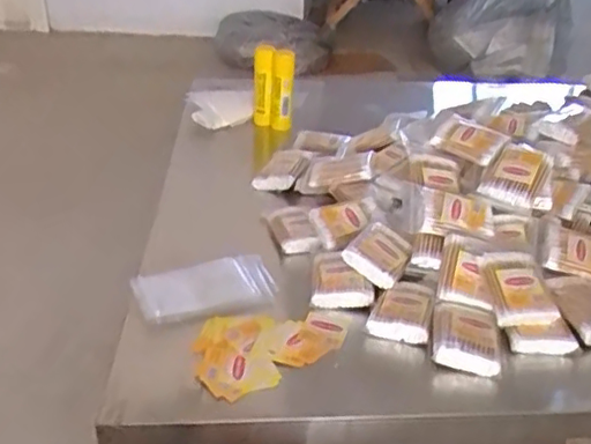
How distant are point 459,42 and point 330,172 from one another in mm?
1730

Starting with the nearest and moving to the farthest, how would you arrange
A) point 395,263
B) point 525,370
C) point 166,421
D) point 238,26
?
point 166,421 → point 525,370 → point 395,263 → point 238,26

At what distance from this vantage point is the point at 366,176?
0.795m

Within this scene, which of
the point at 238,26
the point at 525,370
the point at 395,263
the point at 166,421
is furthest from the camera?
the point at 238,26

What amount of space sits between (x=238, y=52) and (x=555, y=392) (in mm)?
2211

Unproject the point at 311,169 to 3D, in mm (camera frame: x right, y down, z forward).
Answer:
(19, -63, 842)

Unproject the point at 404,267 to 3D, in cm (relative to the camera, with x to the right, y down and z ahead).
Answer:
(10.6, 4.4, 67.6)

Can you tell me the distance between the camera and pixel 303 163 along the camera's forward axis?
85.9cm

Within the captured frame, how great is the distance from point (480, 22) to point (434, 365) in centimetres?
190.0

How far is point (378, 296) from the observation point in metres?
0.648

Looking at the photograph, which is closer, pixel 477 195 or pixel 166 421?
pixel 166 421

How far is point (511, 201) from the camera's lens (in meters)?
0.695

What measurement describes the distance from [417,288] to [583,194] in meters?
0.237

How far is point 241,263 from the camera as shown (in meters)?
0.693

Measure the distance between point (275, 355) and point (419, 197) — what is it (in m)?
0.232

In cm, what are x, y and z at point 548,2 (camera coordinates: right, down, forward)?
(80.0, -69.1, 217.4)

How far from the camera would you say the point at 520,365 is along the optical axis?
60.0 centimetres

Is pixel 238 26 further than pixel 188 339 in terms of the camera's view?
Yes

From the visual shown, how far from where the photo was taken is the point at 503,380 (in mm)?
568

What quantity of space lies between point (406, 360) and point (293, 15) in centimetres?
233.3

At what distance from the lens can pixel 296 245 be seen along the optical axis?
0.732m

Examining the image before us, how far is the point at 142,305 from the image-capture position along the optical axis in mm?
625

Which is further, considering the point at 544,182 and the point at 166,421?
the point at 544,182
